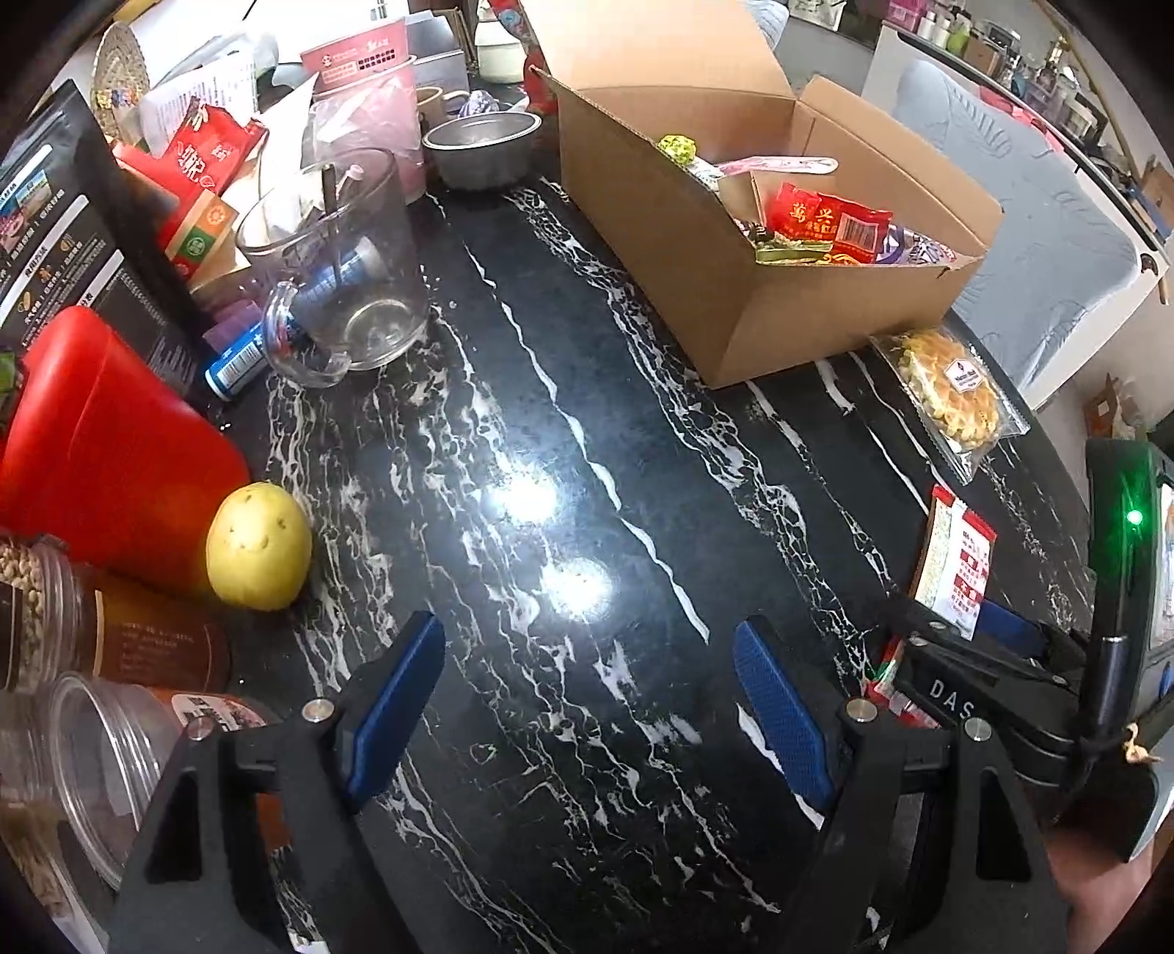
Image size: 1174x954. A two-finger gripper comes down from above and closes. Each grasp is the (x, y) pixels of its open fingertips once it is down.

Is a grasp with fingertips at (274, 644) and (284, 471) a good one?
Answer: Yes

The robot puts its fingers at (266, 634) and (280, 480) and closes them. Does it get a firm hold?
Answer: Yes

